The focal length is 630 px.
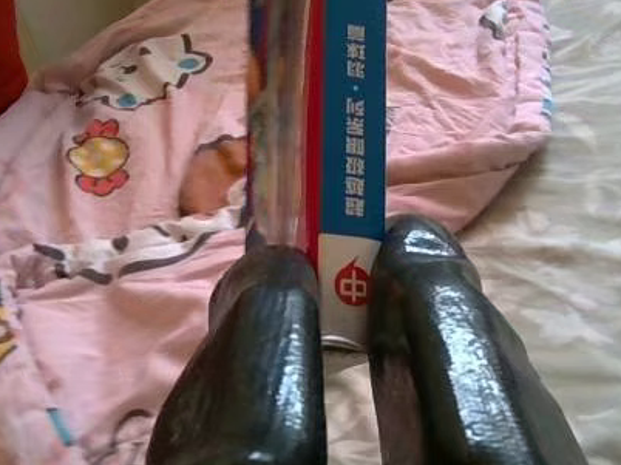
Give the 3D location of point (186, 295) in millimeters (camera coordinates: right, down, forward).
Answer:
(-100, 51, 489)

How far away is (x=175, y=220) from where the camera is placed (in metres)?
0.63

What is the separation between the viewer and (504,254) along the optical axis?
0.54 metres

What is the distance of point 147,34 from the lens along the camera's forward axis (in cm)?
96.0

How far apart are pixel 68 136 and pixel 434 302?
2.569 ft

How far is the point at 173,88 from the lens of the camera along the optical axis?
82.2 centimetres

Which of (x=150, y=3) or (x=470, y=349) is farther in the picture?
(x=150, y=3)

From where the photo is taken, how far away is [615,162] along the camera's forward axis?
0.61 m

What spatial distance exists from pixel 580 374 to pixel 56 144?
25.26 inches

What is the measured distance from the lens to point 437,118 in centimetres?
68.3

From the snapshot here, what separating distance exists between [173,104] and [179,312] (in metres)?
0.40

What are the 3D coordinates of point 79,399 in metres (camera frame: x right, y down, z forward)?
(-0.165, 0.118, 0.431)

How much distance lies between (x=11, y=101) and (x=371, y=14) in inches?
36.53

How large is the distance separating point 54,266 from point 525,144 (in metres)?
0.46

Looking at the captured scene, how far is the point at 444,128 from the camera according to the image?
66.1cm

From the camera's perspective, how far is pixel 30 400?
412mm

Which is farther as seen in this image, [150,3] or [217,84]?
[150,3]

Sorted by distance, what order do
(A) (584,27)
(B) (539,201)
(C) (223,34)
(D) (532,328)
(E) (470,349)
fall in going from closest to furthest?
1. (E) (470,349)
2. (D) (532,328)
3. (B) (539,201)
4. (A) (584,27)
5. (C) (223,34)

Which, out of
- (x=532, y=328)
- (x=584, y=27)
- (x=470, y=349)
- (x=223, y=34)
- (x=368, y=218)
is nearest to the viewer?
(x=470, y=349)

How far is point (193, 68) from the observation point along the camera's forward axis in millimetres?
871

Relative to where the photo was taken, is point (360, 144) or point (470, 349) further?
point (360, 144)

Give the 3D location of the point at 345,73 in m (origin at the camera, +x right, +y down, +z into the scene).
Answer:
(0.006, -0.027, 0.106)

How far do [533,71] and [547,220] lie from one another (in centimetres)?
24.2
